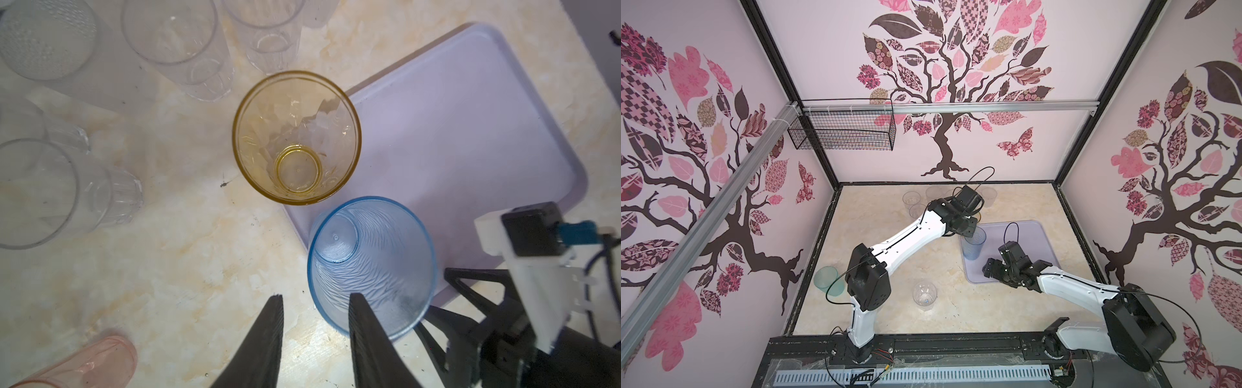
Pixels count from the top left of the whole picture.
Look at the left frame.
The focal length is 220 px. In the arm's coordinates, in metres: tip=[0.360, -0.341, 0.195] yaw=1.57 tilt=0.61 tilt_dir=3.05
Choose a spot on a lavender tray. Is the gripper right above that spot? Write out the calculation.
Lavender tray: pixel (453, 135)
Going straight down, the gripper lands at: (308, 283)
Gap right in the image: about 0.206 m
Gap up in the image: about 0.140 m
Image right, in the arm's axes = (cos(yaw), sin(yaw)) = (cos(1.57), sin(1.57)) = (0.001, 1.000)
Image up, in the arm's axes = (-sin(yaw), cos(yaw)) = (-1.000, 0.001)
Move = gap right * image right + gap up * image up = 0.206 * (0.001, 1.000) + 0.140 * (-1.000, 0.001) = (-0.140, 0.206) m
New position = tip + move = (0.360, -0.341) + (-0.140, 0.206) = (0.220, -0.135) m
Length of the move = sqrt((-0.140)^2 + 0.206^2) = 0.249 m
Lined up (within 0.02 m)? 0.249 >= 0.02, so no
